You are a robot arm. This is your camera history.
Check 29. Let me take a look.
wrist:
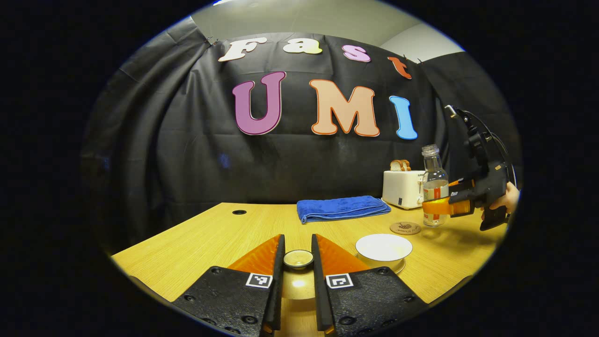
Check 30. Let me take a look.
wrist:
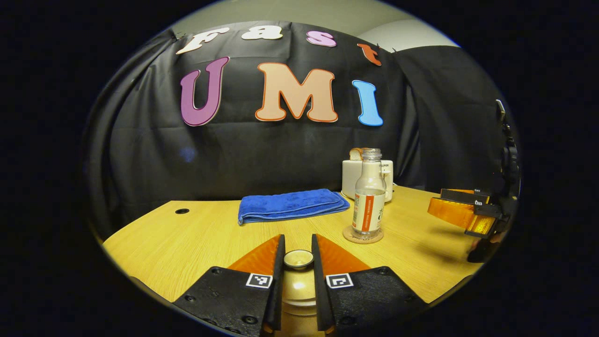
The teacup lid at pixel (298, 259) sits 100 millimetres from the camera.
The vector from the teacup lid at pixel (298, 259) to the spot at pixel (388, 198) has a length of 429 millimetres.
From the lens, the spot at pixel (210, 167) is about 505 millimetres away.
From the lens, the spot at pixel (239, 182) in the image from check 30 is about 540 millimetres away.
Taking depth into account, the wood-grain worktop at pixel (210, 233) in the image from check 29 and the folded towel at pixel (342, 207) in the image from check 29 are 425 millimetres apart.
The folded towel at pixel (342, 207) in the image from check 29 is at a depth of 500 millimetres.
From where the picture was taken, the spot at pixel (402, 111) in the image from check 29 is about 614 millimetres away.
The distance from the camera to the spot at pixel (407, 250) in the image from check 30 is 171 millimetres.
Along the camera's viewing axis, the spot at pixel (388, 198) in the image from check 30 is 415 millimetres out.
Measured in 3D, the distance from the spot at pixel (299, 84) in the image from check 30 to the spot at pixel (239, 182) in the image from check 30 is 508 millimetres.
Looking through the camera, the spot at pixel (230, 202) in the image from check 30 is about 524 millimetres away.
